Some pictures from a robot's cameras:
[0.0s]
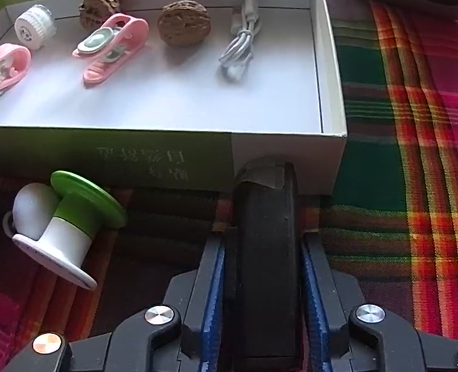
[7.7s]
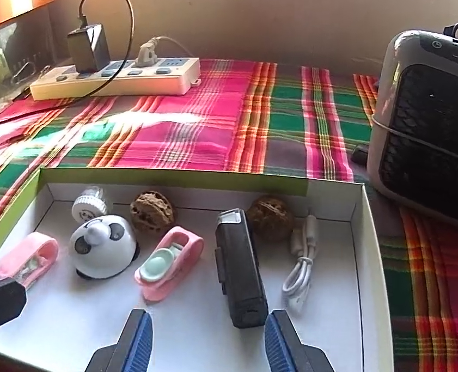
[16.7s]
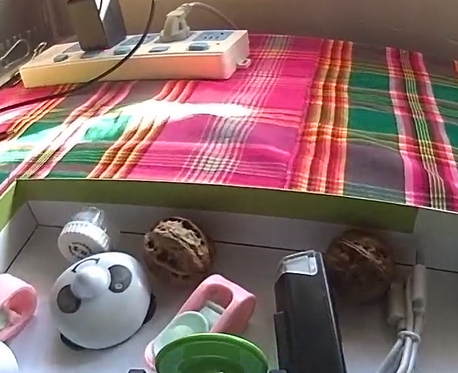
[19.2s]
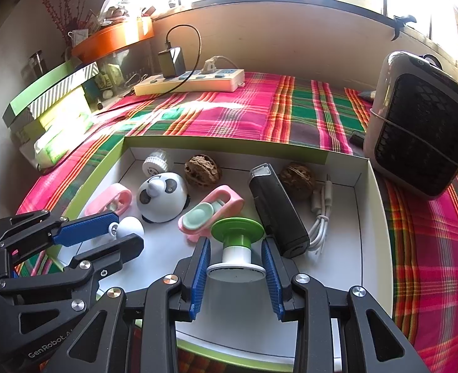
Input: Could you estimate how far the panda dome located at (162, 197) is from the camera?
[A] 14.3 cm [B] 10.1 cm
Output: [A] 14.3 cm
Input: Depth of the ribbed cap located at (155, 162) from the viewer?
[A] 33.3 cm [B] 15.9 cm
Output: [B] 15.9 cm
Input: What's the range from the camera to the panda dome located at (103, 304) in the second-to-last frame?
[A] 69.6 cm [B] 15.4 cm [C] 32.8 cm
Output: [B] 15.4 cm
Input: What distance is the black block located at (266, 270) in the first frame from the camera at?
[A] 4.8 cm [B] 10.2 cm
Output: [B] 10.2 cm
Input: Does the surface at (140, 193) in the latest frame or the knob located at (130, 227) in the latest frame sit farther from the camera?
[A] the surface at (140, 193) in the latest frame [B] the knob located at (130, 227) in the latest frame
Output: [A] the surface at (140, 193) in the latest frame
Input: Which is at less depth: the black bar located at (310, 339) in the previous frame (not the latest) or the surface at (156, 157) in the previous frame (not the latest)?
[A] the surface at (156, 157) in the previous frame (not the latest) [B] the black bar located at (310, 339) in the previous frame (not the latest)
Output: [B] the black bar located at (310, 339) in the previous frame (not the latest)
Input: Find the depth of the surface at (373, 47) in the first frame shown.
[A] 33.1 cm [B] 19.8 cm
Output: [B] 19.8 cm
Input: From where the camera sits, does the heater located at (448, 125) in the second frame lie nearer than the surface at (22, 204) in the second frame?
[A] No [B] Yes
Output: [B] Yes
